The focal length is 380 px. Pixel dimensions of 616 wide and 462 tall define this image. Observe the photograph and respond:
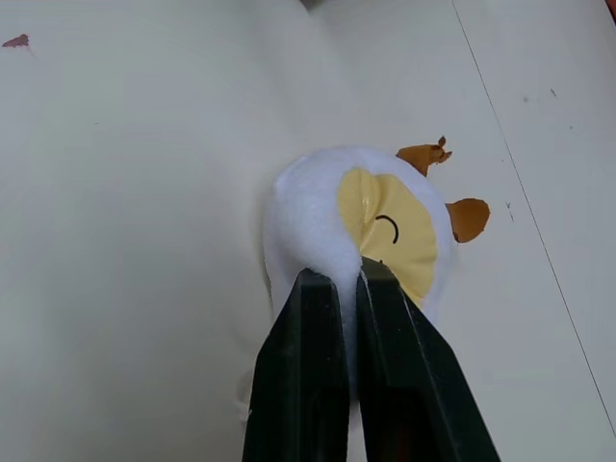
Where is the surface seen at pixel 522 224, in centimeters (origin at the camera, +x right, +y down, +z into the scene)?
(13.4, -0.4, 23.0)

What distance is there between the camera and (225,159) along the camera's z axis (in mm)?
134

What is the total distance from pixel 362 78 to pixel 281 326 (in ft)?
0.492

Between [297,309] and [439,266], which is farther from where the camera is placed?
[439,266]

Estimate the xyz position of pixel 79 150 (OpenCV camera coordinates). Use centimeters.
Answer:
(-6.6, -2.4, 11.2)

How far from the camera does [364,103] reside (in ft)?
0.593

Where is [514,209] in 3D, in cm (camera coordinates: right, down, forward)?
(12.8, -1.3, 22.9)

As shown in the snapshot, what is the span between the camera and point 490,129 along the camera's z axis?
23.6cm

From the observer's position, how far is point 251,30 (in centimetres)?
15.7

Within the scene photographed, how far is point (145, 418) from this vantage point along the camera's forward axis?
4.05 inches

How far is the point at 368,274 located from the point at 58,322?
82 millimetres

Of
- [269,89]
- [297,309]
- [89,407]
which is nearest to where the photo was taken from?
[297,309]

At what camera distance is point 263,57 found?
0.513 ft

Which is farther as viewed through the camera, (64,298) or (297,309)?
(64,298)

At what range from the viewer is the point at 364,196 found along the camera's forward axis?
111mm

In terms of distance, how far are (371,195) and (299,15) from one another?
110 millimetres

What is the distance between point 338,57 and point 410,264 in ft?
0.373

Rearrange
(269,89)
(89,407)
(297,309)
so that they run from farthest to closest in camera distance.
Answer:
(269,89) → (89,407) → (297,309)

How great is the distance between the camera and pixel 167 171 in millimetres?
123

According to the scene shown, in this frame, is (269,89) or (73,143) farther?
(269,89)

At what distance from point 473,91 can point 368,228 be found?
0.179 m

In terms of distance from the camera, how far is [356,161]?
0.118 meters

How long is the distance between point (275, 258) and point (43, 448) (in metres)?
0.073
